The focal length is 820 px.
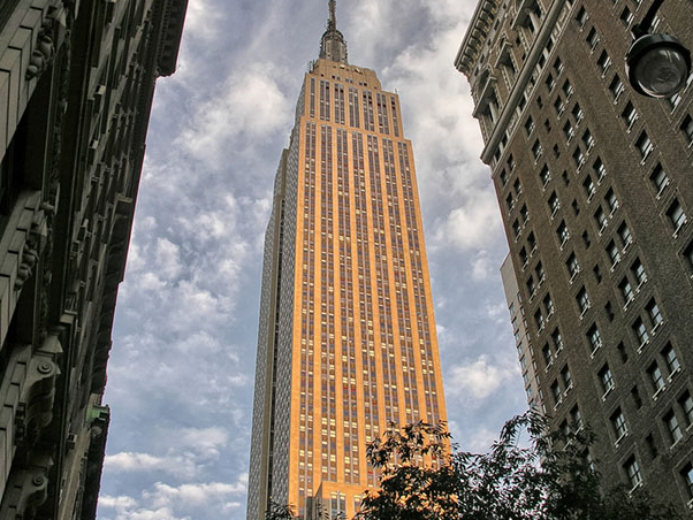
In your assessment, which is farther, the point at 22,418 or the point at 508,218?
the point at 508,218

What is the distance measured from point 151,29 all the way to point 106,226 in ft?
36.0

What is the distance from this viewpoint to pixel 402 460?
23.7 m

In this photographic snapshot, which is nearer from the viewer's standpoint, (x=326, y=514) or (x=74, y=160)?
(x=74, y=160)

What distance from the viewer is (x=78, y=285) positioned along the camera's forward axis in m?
28.0

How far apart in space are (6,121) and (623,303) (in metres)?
39.9

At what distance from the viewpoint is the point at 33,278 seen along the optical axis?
19150 millimetres

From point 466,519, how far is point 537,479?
2980 mm

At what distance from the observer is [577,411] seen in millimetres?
49936

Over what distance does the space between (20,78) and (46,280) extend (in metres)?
7.83

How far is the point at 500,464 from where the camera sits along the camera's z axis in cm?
2288

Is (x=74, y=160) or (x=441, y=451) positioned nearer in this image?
(x=74, y=160)

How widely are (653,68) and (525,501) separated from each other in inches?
594

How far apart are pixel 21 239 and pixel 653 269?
3618cm

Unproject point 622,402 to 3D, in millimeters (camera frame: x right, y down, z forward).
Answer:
(14935, 7699, 44550)

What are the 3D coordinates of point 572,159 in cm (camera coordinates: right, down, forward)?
(1558, -694, 5650)

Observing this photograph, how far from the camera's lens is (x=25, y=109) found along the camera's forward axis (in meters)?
16.3

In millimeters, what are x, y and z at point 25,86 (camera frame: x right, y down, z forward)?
(-5693, -3077, 14547)

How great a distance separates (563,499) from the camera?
2204 centimetres

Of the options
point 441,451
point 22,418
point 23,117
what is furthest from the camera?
point 441,451

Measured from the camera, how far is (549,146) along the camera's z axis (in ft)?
198

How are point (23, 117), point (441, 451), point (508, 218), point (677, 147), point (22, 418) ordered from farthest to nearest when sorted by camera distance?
point (508, 218) > point (677, 147) > point (441, 451) > point (22, 418) > point (23, 117)

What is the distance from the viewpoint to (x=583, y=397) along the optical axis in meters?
49.0
